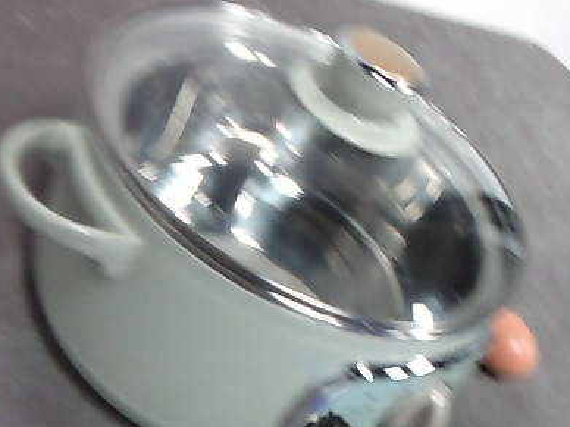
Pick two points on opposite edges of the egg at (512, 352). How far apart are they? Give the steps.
True span: about 4.9 cm
Opposite edges: (505, 380), (521, 318)
Span in the image = sqrt((521 - 505)^2 + (380 - 318)^2) = 64 px
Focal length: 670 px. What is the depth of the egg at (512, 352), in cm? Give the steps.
Depth = focal length * true span / span in the image = 670 * 4.9 / 64 = 51.3 cm
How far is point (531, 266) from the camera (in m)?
0.649
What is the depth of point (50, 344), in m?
0.356
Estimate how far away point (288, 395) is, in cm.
28.8
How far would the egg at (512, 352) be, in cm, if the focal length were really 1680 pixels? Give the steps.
Depth = focal length * true span / span in the image = 1680 * 4.9 / 64 = 128.6 cm
